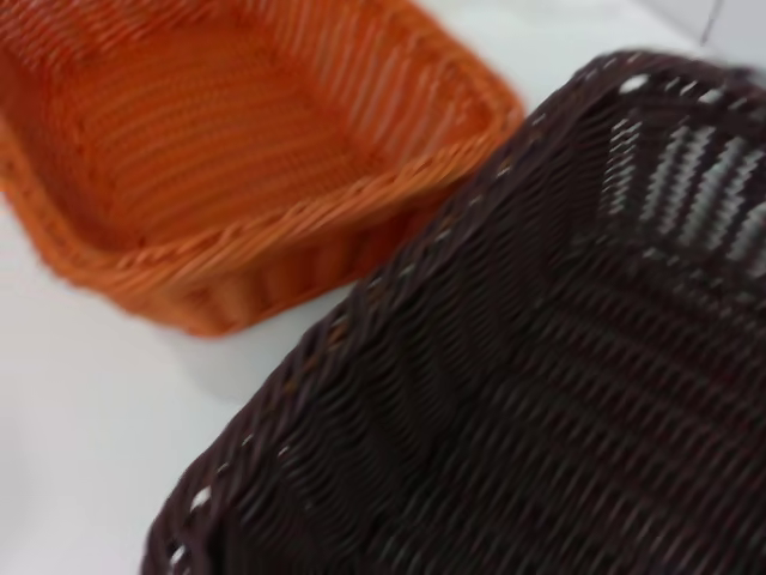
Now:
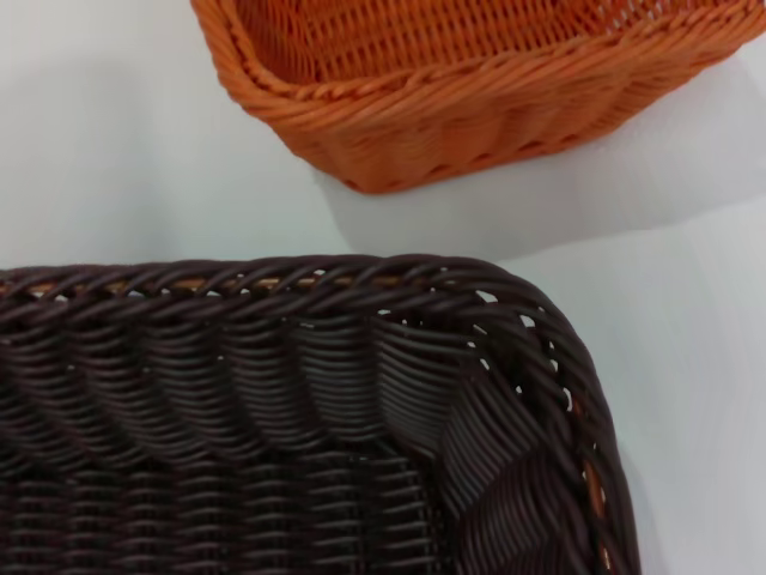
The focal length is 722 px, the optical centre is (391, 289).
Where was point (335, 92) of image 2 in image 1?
[155, 256]
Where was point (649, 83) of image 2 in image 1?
[429, 206]
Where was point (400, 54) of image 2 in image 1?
[216, 212]
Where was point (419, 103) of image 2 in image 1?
[235, 253]
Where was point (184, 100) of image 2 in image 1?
[8, 286]
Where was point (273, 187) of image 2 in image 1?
[110, 352]
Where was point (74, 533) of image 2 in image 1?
out of view
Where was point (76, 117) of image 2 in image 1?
out of view
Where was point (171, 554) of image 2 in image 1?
out of view
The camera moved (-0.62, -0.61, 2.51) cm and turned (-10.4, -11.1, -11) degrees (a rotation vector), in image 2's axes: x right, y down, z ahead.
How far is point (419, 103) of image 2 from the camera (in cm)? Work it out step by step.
In image 1: (235, 253)
Lens distortion: small
Corrected for the turn = (235, 253) rotated by (10.4, 11.1, 11) degrees = (397, 105)
Disparity in x = 397 − 419 = -22 px
Pixels from centre = 397 − 391 = 6 px
Depth = (focal length × move right − pixels from centre × move ahead) ÷ disparity = (722 × (-0.62) − 6 × 2.51) ÷ (-22) = (-447.64 − 15.06) ÷ (-22) = -462.7 ÷ (-22) = 21.0 cm
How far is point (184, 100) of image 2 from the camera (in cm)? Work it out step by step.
In image 1: (8, 286)
Lens distortion: small
Corrected for the turn = (8, 286) rotated by (10.4, 11.1, 11) degrees = (184, 102)
Disparity in y = 102 − 100 = 2 px, too small to triangulate
Depth by eye ≈ 31.7 cm
